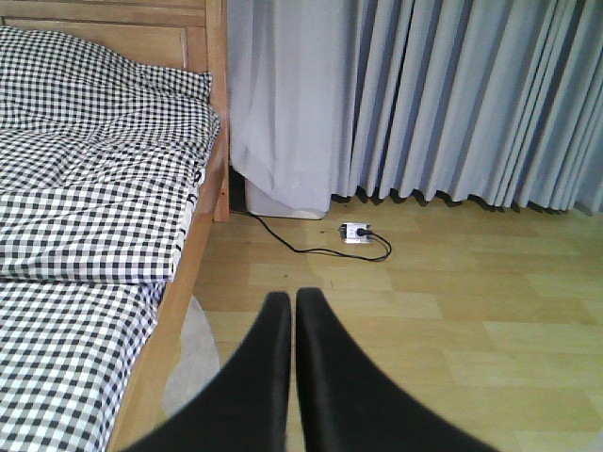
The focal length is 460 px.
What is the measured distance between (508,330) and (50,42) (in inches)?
64.78

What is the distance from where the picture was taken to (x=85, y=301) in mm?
755

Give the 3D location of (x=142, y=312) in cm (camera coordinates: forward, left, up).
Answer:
(78.9, 24.9, -17.8)

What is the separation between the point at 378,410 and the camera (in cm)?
6.8

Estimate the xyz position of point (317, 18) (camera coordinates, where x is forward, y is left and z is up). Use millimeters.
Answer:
(1615, -90, 648)

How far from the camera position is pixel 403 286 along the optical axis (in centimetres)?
160.8

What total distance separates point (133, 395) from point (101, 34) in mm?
1224

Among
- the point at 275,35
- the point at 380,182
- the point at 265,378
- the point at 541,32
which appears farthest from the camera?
the point at 380,182

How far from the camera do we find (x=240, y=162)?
176.2cm

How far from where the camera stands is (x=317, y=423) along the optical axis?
0.238 feet

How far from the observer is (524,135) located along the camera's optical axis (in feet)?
6.28

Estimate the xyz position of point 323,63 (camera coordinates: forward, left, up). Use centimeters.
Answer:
(167.3, -11.7, 51.1)

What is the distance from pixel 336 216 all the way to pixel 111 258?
130.0 centimetres

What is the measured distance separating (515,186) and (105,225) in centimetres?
176.3

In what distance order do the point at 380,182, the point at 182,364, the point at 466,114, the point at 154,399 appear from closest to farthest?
the point at 154,399
the point at 182,364
the point at 466,114
the point at 380,182

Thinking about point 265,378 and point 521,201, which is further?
point 521,201

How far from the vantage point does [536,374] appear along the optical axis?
4.317ft

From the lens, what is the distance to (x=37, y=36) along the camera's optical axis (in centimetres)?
142.7

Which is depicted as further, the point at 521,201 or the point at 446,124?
the point at 521,201

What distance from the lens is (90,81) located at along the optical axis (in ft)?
4.57

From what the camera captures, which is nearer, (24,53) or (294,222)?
(24,53)

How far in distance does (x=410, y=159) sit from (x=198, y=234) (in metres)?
1.11

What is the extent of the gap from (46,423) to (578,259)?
1870mm
